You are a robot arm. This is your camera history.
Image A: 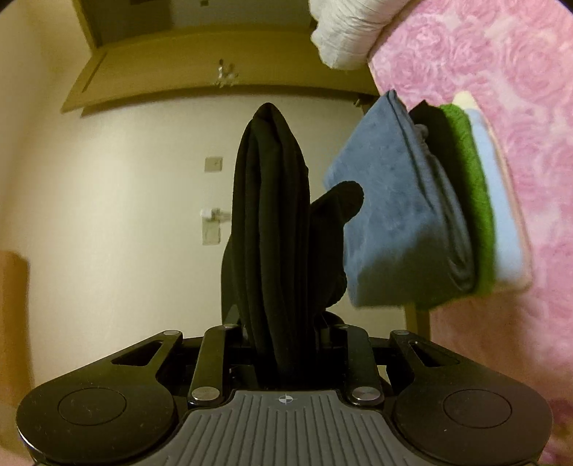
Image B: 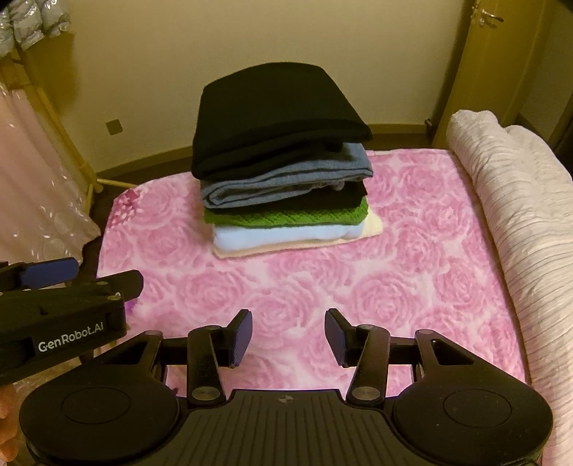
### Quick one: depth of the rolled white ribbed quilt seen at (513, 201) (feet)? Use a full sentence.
Looking through the camera, the rolled white ribbed quilt seen at (513, 201) is about 1.5 feet away.

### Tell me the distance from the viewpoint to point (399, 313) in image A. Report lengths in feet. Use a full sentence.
Point (399, 313) in image A lies at roughly 4.4 feet from the camera.

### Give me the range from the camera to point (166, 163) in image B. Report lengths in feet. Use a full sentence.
The depth of point (166, 163) in image B is 5.0 feet.

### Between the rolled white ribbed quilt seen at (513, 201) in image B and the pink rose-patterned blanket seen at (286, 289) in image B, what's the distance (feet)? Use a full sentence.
The actual distance between the rolled white ribbed quilt seen at (513, 201) in image B and the pink rose-patterned blanket seen at (286, 289) in image B is close to 1.8 feet.

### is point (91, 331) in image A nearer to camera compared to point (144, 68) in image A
yes

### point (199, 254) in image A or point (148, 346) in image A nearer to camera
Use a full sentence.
Of point (148, 346) in image A and point (199, 254) in image A, the one nearer the lens is point (148, 346) in image A.

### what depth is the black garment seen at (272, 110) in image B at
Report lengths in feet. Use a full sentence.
The camera sees the black garment seen at (272, 110) in image B at a depth of 1.1 feet.

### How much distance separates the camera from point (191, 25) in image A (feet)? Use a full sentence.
Measured from the camera, point (191, 25) in image A is 5.2 feet away.

